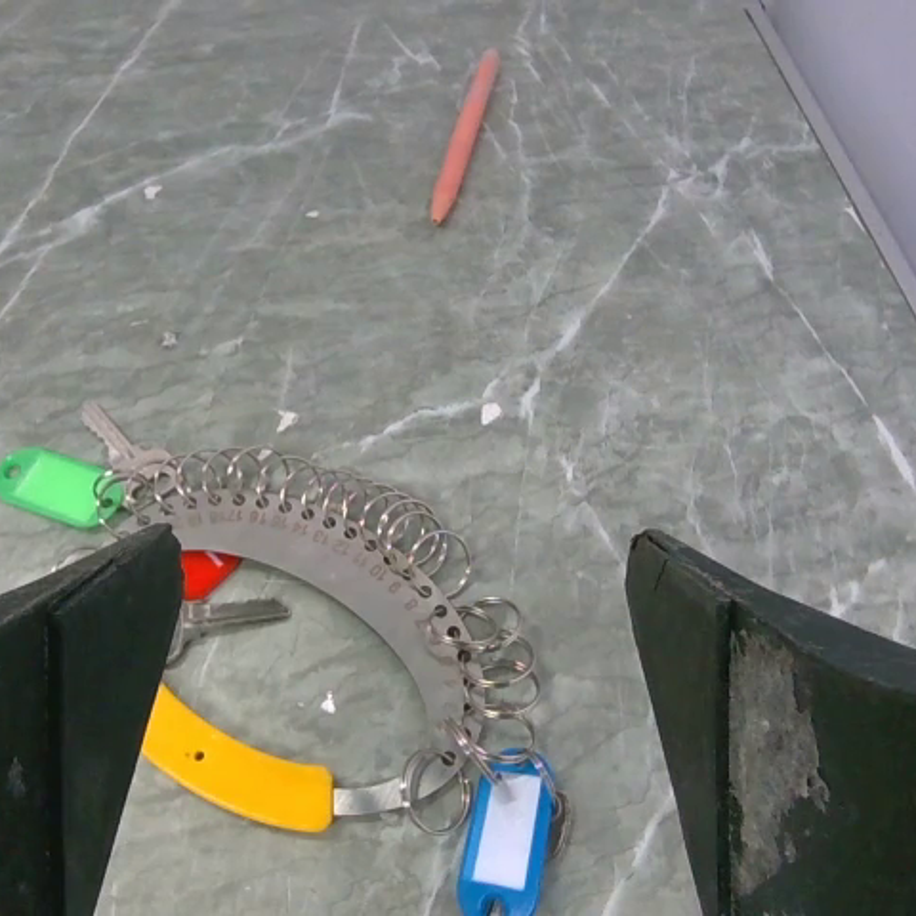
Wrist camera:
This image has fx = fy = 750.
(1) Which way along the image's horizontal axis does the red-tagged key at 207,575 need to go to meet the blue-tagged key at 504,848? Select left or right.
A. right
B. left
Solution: A
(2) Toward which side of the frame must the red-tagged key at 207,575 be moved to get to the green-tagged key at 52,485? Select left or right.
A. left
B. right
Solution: A
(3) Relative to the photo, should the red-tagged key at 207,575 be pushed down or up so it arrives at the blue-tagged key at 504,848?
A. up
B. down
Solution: B
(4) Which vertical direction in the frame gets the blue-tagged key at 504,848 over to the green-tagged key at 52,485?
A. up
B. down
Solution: A
